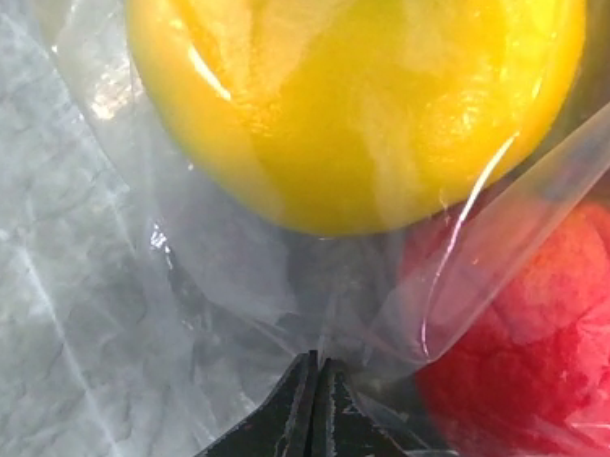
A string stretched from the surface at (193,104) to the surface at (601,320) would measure 8.4 centimetres.
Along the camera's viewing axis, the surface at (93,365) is 16.2 centimetres out.
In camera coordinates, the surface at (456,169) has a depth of 11.0 centimetres.
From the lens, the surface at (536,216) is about 12.3 centimetres away.
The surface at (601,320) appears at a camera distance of 11.5 centimetres.
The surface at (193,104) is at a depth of 11.2 centimetres.
